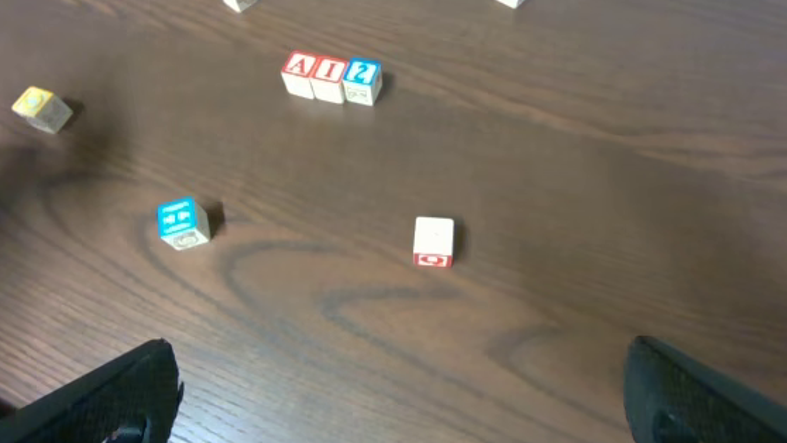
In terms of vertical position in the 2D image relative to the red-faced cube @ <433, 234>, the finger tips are further down.
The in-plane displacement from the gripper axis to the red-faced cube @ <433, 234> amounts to 0.03 m to the right and 0.10 m down.
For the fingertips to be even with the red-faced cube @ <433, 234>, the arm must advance 0.25 m.
